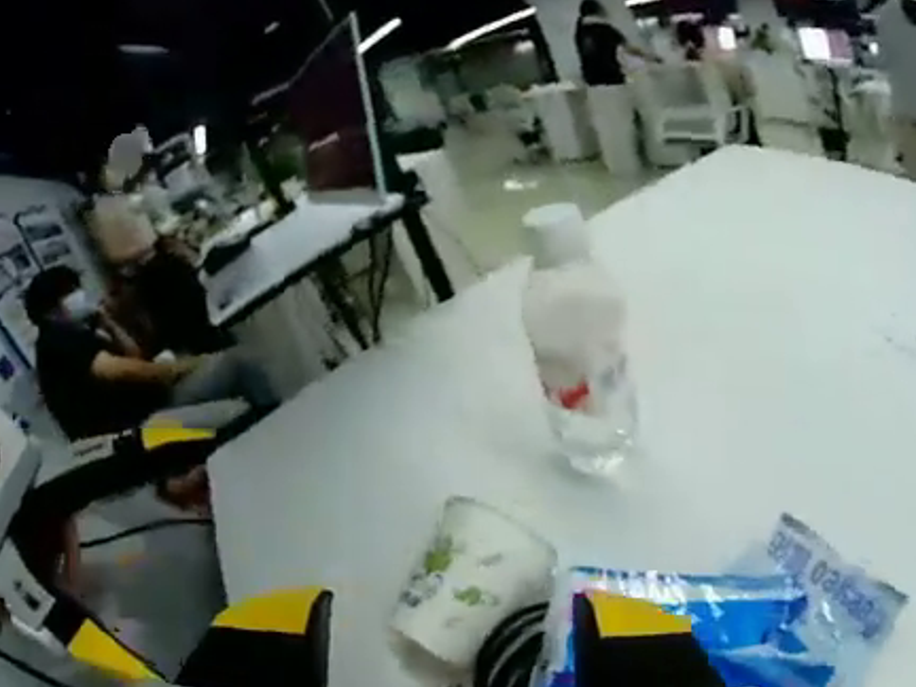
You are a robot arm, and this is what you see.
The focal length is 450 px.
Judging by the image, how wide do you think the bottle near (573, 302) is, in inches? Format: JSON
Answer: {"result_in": 2.1}
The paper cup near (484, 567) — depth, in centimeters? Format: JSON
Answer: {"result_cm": 20.9}
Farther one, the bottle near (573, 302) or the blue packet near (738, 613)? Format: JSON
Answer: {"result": "bottle"}
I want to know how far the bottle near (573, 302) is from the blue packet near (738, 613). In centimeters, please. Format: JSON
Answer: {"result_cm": 17.8}
